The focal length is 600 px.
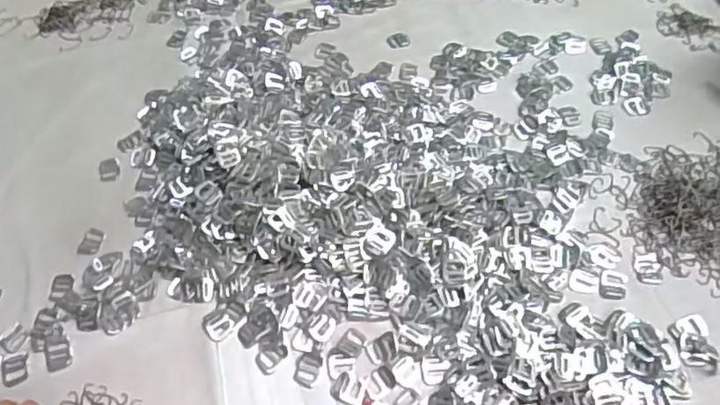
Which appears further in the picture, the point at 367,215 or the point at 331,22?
the point at 331,22

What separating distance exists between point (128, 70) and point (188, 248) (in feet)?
1.281

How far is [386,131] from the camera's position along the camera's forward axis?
789 millimetres

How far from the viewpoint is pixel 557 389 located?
1.913ft

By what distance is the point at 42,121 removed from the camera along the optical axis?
89.7 centimetres

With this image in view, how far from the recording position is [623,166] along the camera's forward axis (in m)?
0.774

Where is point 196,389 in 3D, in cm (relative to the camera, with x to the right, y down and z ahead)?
(-16.6, 19.0, 61.3)

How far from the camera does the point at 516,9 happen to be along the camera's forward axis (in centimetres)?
99.9

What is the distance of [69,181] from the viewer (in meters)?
0.809

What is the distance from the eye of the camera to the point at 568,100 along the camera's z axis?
85.7cm

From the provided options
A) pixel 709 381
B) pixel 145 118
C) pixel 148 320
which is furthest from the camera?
pixel 145 118

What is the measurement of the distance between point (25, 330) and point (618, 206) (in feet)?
2.296

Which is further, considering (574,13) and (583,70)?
(574,13)

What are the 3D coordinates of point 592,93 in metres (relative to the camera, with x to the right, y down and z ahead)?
(0.332, -0.155, 0.862)

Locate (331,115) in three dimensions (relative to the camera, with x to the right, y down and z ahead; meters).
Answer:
(-0.038, -0.114, 0.793)

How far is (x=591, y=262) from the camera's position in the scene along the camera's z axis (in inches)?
26.85

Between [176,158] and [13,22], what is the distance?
525mm

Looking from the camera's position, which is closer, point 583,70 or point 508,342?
point 508,342

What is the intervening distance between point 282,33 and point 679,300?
69.0 cm

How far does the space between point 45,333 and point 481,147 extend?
0.566m

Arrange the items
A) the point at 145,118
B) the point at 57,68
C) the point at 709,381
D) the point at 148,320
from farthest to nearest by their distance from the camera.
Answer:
the point at 57,68
the point at 145,118
the point at 148,320
the point at 709,381

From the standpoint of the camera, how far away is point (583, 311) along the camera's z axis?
25.29 inches

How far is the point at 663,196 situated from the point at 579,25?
0.364 metres
